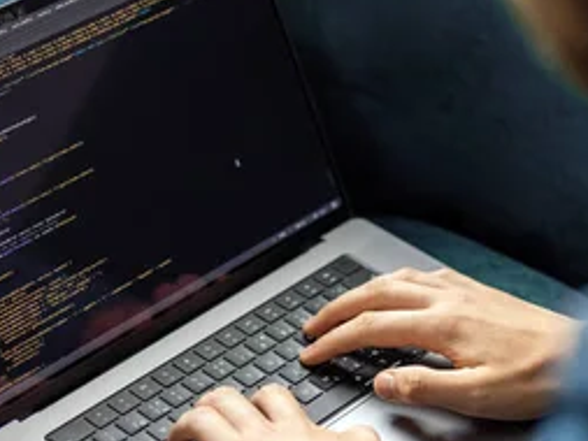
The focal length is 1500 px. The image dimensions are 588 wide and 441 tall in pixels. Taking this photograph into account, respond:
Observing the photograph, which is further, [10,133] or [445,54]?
[445,54]

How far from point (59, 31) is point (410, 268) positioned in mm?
321

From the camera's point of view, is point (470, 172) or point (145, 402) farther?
point (470, 172)

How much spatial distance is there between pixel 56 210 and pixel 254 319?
17 cm

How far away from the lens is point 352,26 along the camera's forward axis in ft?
4.05

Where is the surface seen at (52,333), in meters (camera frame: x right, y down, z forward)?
(-0.17, 0.08, 1.05)

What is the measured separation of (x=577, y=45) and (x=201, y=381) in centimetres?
44

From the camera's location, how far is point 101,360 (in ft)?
3.54

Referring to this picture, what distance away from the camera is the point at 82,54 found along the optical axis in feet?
3.47

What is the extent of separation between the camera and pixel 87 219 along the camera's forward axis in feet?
3.49

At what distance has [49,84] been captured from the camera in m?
1.04

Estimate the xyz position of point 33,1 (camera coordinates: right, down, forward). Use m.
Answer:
(-0.18, -0.15, 1.03)

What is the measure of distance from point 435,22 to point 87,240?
0.35m

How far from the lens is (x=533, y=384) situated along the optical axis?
982 mm

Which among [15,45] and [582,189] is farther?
[582,189]

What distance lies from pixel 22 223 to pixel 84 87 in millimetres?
108

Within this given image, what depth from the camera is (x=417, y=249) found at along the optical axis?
1.21 metres

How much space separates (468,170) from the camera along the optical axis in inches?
49.2

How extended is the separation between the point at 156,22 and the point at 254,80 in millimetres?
101

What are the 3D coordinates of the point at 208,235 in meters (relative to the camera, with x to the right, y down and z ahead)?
(-0.07, 0.01, 1.14)

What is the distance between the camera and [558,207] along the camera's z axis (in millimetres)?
1224
